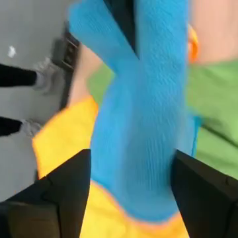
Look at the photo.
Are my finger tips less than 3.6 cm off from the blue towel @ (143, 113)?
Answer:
yes
